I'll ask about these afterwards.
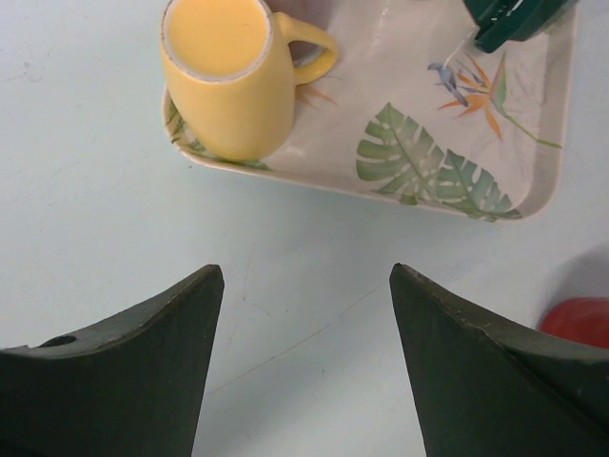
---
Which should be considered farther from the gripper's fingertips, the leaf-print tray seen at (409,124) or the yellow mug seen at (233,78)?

the leaf-print tray

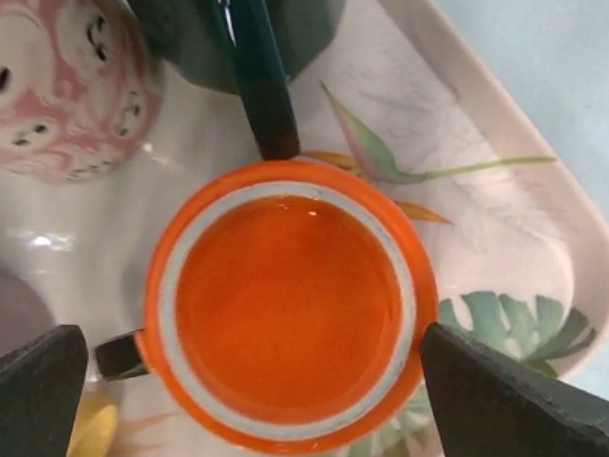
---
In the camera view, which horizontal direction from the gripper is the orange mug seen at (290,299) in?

right

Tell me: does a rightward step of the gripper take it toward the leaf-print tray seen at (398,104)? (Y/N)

Y

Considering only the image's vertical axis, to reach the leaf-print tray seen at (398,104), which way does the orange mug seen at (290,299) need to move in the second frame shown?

up

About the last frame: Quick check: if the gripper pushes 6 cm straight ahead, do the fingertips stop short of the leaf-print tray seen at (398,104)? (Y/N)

Y

